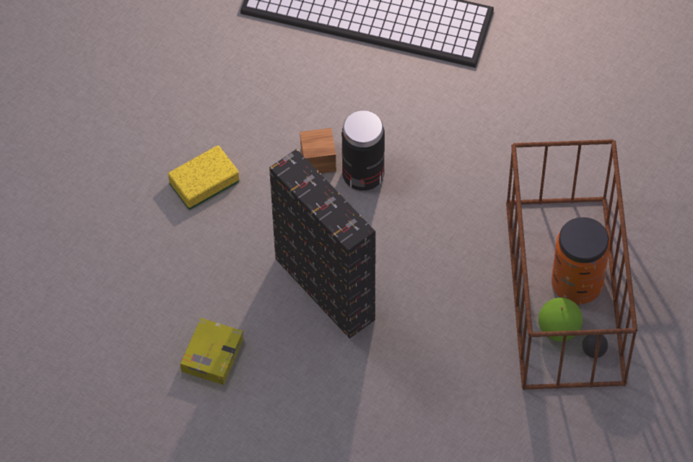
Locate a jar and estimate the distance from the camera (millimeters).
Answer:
(363, 150), 4049 millimeters

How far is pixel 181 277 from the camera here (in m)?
4.079

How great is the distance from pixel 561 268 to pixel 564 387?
193 mm

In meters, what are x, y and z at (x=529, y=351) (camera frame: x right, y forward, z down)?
(0.290, 3.852, 0.191)

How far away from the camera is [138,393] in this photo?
396.8 cm

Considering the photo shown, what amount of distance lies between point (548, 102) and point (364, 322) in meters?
0.552

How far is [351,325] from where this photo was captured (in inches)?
156.81

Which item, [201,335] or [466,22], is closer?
[201,335]

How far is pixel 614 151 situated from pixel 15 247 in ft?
3.343

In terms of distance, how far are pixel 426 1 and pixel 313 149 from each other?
394 mm

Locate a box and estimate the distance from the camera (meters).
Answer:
(211, 351), 3.974 meters

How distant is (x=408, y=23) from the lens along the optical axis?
432.2 centimetres

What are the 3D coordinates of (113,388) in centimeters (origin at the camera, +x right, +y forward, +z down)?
(-38.0, 397.4, 25.6)

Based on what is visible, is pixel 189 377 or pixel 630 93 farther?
pixel 630 93

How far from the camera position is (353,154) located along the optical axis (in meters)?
4.065

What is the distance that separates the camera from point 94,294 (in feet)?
13.330

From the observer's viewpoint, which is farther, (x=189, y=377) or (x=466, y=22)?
(x=466, y=22)

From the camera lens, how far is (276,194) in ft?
12.776

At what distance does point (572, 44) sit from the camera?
14.162 ft
